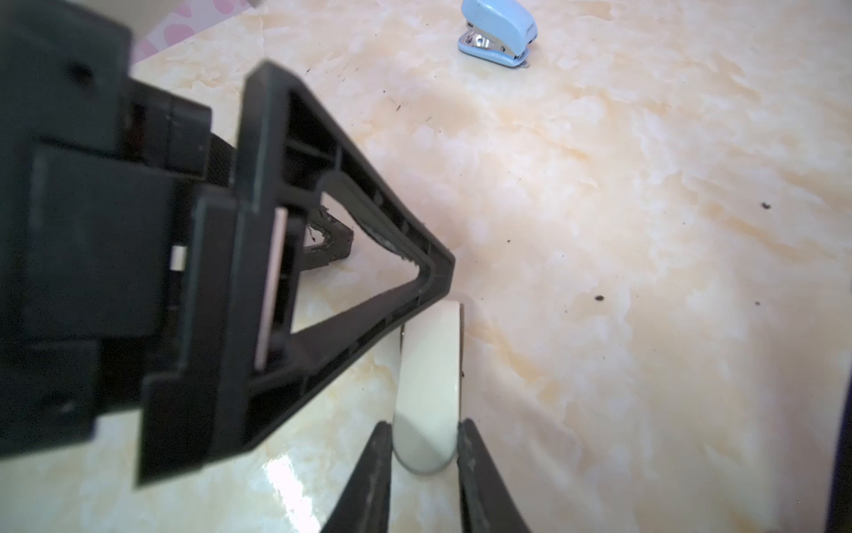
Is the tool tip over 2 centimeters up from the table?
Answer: Yes.
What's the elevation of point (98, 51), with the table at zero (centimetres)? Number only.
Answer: 12.6
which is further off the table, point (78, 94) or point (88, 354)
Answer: point (78, 94)
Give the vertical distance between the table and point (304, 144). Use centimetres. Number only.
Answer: 11.0
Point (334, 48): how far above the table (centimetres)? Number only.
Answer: 0.0
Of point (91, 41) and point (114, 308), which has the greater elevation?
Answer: point (91, 41)
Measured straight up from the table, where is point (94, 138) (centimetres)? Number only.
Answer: 12.0
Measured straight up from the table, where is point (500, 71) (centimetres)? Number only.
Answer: 0.0
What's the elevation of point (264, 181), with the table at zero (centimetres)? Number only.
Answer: 11.2
